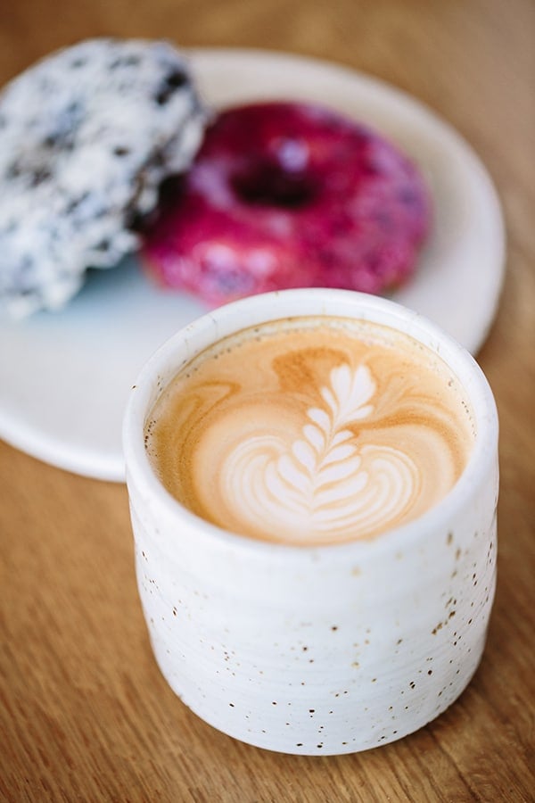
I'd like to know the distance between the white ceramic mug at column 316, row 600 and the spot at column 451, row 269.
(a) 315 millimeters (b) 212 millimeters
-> (b)
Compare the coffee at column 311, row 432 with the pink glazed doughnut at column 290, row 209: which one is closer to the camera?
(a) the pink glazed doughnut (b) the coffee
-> (b)
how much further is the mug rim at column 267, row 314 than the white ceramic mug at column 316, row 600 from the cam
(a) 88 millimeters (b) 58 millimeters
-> (b)
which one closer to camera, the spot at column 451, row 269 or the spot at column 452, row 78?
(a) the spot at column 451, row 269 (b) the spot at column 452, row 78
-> (a)
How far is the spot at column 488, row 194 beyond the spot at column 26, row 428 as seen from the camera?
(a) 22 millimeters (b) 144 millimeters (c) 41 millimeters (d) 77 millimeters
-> (d)
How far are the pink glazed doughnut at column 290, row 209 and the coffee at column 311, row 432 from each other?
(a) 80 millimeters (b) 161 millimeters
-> (b)
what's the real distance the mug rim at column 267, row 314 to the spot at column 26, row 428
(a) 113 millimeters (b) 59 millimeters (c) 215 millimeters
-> (a)
